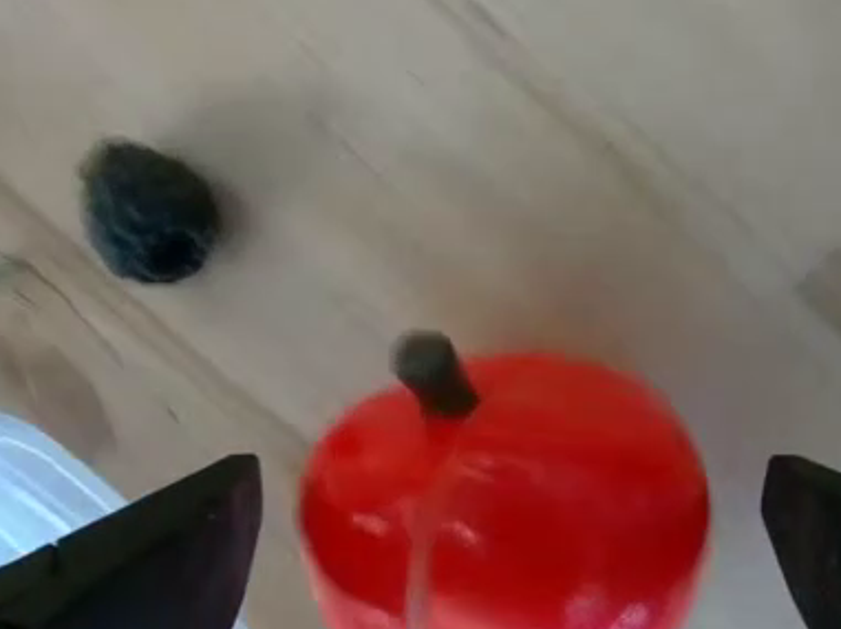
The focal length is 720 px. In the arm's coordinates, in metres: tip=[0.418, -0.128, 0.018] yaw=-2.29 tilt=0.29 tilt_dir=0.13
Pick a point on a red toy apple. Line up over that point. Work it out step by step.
Red toy apple: pixel (504, 544)
Going straight down, the gripper lands at: (531, 492)
Error right in the image ≈ 0.000 m
Error up in the image ≈ 0.003 m
Image right, in the arm's axes = (cos(yaw), sin(yaw)) = (cos(-2.29), sin(-2.29)) = (-0.659, -0.752)
Image up, in the arm's axes = (-sin(yaw), cos(yaw)) = (0.752, -0.659)
Move = error right × image right + error up × image up = 0.000 × (-0.659, -0.752) + 0.003 × (0.752, -0.659) = (0.002, -0.002) m
Target = tip + move = (0.418, -0.128) + (0.002, -0.002) = (0.420, -0.130) m
Length of the move = √(0.002² + (-0.002)²) = 0.003 m
Lined up already (within 0.02 m)? 0.003 < 0.02, so yes
